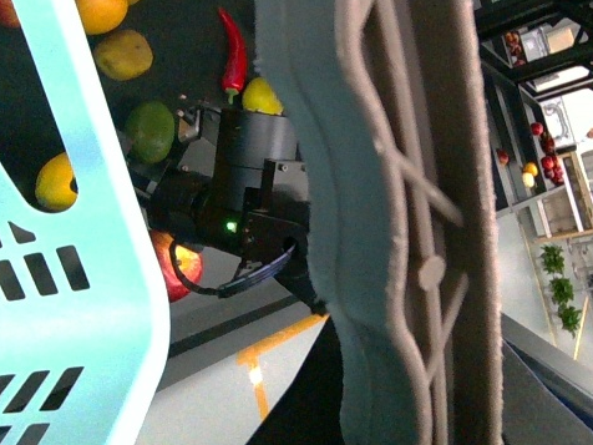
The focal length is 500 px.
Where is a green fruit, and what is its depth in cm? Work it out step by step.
Pixel: (152, 122)
Endpoints: (150, 101), (150, 163)
Size in the image = 163 − 101 = 62 px
True size ≈ 7.1 cm
Depth = focal length × true size ÷ size in the image = 500 × 7.1 ÷ 62 = 57.3 cm
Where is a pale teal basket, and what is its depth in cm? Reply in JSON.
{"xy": [57, 365], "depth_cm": 21.9}
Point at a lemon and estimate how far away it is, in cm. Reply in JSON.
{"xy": [259, 99], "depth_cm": 74.0}
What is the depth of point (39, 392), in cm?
20.9
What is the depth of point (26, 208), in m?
0.225
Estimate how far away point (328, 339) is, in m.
0.077
